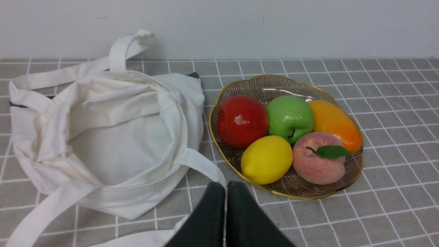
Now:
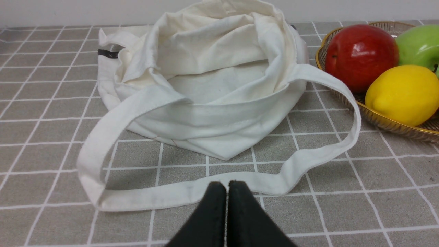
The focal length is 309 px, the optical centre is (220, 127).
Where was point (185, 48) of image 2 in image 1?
[96, 109]
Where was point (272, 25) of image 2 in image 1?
[171, 102]
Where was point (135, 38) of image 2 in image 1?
[47, 101]
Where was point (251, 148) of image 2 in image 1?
[154, 207]
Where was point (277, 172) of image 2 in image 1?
[172, 227]
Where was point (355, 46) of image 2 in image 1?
[236, 116]
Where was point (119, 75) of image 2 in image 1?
[34, 151]
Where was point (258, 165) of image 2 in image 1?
[158, 221]
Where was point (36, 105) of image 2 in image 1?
out of view
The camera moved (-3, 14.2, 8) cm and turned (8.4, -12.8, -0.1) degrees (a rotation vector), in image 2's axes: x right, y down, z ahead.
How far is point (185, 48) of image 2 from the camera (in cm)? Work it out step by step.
In image 1: (96, 109)
Lens distortion: small
With the camera's turn undone = (96, 109) rotated by (-8.4, 12.8, 0.1) degrees = (171, 154)
Parallax in y = 154 - 48 = 106 px
Pixels from centre = 154 - 127 = 27 px
Depth = (focal length * move down - pixels from centre * move ahead) / parallax = (309 * 14.2 - 27 * 8) / 106 = (4387.8 - 216) / 106 = 4171.8 / 106 = 39.4 cm
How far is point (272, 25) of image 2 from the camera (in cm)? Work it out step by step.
In image 1: (171, 102)
Lens distortion: small
With the camera's turn undone = (171, 102) rotated by (-8.4, 12.8, 0.1) degrees = (241, 148)
Parallax in y = 148 - 25 = 123 px
Pixels from centre = 148 - 127 = 21 px
Depth = (focal length * move down - pixels from centre * move ahead) / parallax = (309 * 14.2 - 21 * 8) / 123 = (4387.8 - 168) / 123 = 4219.8 / 123 = 34.3 cm
